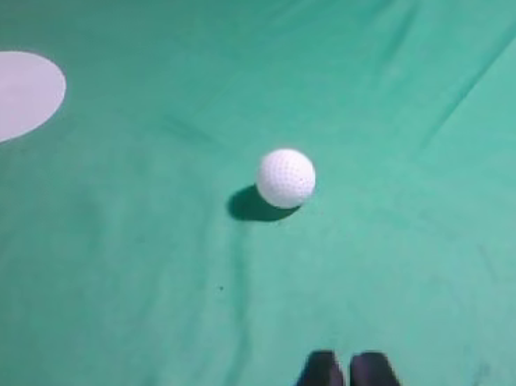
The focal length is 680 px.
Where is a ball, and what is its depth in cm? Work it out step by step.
Pixel: (285, 177)
Endpoints: (279, 208), (294, 149)
Size in pixels = sqrt((294 - 279)^2 + (208 - 149)^2) = 61 px
True size ≈ 4.0 cm
Distance from the camera = focal length * true size / size in pixels = 680 * 4.0 / 61 = 44.6 cm
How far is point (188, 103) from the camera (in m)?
0.56
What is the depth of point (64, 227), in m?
0.47
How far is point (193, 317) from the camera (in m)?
0.41
